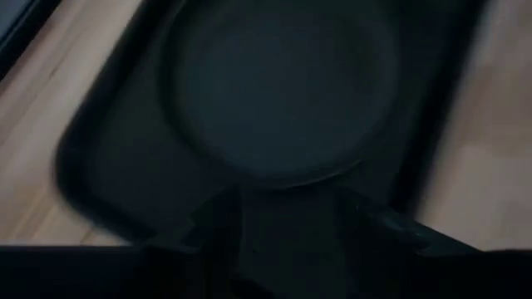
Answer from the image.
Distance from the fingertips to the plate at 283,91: 19.5 centimetres.
